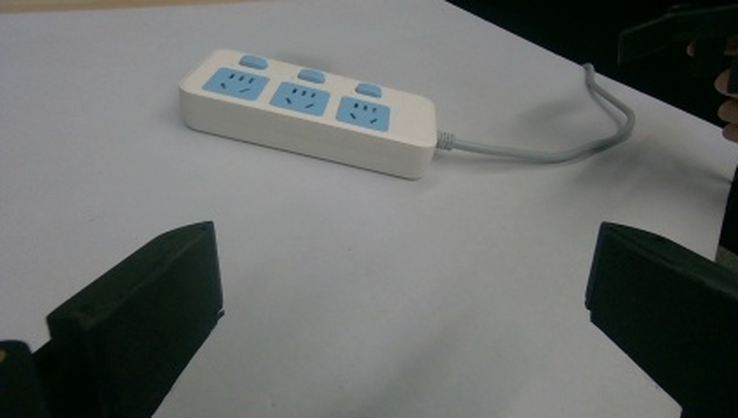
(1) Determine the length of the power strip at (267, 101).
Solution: 16.6 cm
